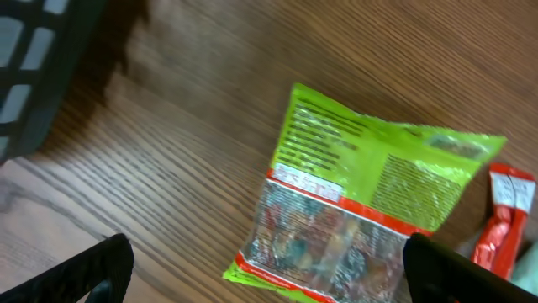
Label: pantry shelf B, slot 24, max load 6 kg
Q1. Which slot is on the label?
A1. The label says slot 24.

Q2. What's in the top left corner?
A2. Part of a dark slotted plastic basket

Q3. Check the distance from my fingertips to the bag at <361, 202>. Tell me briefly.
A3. 11.4 cm away.

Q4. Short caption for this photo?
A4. Snack packets on a wooden table

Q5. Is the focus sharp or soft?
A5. Slightly soft

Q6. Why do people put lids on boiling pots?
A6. A lid traps heat, so the water boils faster.

